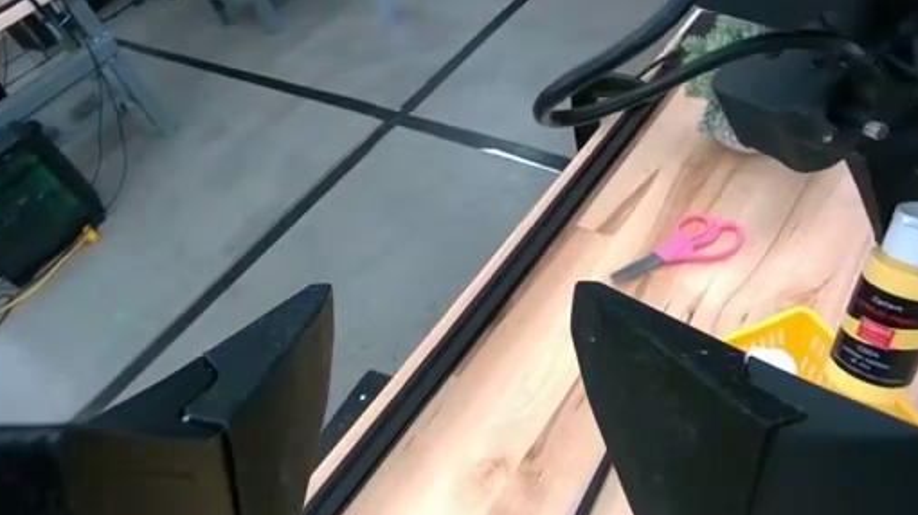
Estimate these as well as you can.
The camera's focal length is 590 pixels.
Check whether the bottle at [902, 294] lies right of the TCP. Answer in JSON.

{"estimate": true}

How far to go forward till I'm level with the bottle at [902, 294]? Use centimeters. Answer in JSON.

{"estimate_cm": 13}

